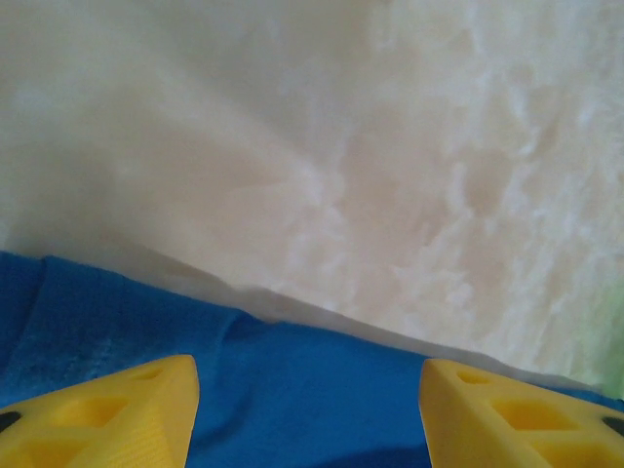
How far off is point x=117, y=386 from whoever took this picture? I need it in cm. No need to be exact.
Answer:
7 cm.
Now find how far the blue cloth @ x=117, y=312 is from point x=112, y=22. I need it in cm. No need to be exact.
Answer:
7 cm.
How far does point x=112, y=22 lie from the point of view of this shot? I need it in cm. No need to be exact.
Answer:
9 cm.
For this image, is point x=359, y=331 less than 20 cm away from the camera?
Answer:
Yes.
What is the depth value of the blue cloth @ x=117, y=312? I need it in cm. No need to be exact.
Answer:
10 cm.
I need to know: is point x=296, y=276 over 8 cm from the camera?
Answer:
Yes.
